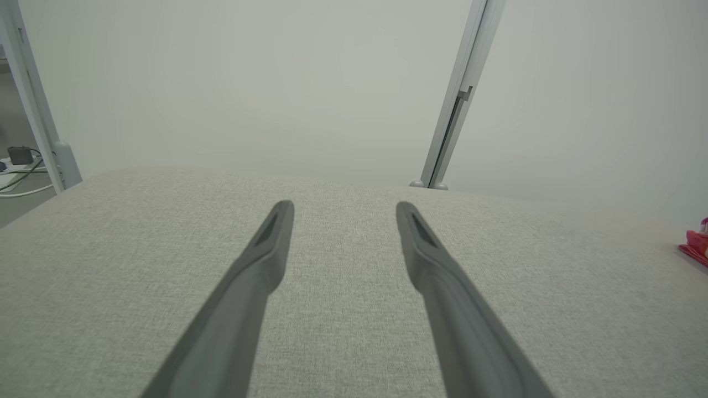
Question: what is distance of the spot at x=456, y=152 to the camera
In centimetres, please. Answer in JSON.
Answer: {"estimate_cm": 72.2}

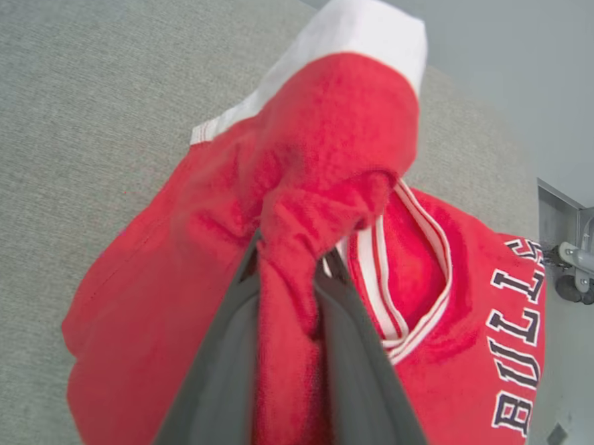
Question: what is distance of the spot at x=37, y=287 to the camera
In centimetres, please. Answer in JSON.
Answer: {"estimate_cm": 16.5}

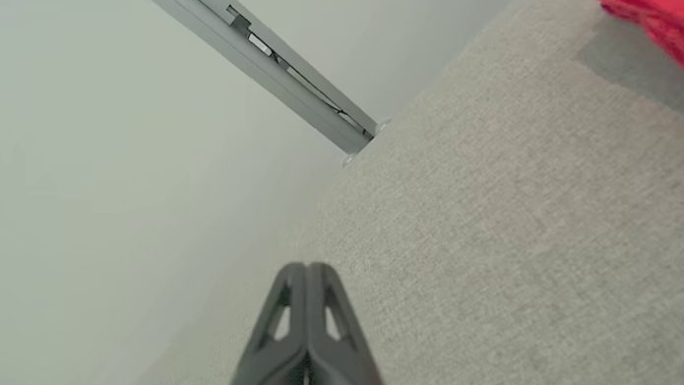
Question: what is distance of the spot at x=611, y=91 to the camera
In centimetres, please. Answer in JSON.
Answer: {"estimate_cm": 22.8}

